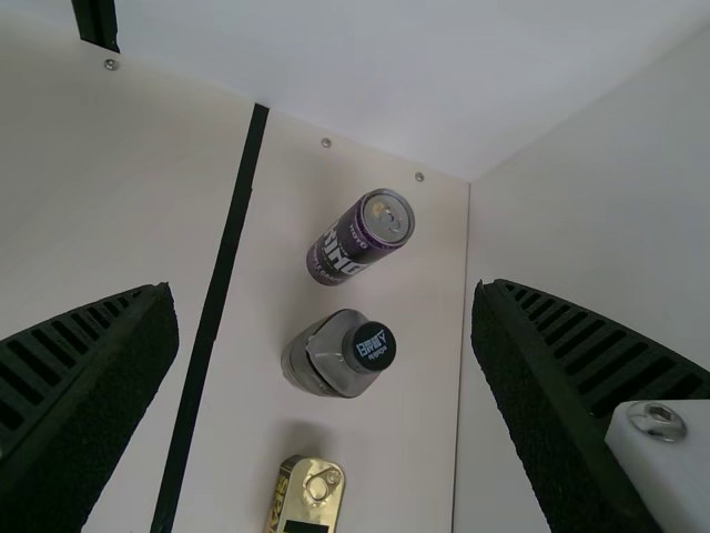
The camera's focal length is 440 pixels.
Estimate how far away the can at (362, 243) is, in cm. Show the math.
True size ≈ 5.3 cm
Endpoints: (344, 213), (373, 262)
Size in pixels = √((373 - 344)² + (262 - 213)²) = 57 px
Distance = focal length · true size / size in pixels = 440 · 5.3 / 57 = 40.9 cm
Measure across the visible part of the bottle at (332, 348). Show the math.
True size ≈ 7.2 cm
Endpoints: (311, 327), (369, 385)
Size in pixels = √((369 - 311)² + (385 - 327)²) = 82 px
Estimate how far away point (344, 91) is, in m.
0.51
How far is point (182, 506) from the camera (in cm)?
39.5
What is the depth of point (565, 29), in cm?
40.0
